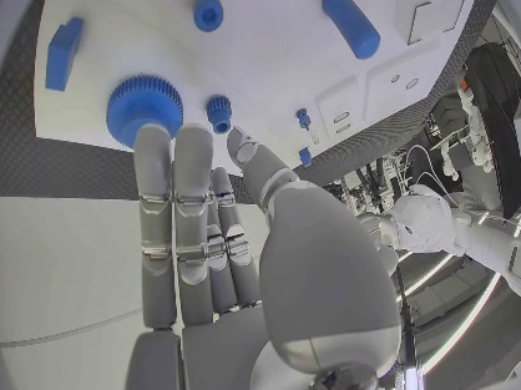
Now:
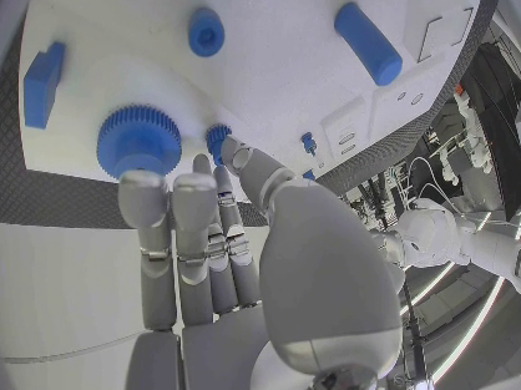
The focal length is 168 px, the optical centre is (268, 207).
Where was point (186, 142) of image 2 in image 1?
[188, 110]
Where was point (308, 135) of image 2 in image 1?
[303, 110]
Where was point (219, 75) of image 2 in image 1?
[219, 49]
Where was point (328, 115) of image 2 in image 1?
[322, 92]
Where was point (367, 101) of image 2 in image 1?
[360, 81]
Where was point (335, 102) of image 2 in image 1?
[329, 80]
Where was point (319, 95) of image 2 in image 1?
[312, 72]
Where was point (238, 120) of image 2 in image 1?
[237, 92]
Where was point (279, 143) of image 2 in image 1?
[275, 117]
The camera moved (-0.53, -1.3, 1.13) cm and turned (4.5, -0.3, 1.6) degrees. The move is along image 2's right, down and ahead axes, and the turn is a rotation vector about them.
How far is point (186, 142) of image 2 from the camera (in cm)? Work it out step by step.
Same point in image 1: (188, 110)
Lens distortion: too large to triangulate
Depth by eye: about 12.3 cm
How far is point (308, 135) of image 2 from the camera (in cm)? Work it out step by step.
Same point in image 1: (303, 110)
Lens distortion: too large to triangulate
Depth by eye: about 17.7 cm
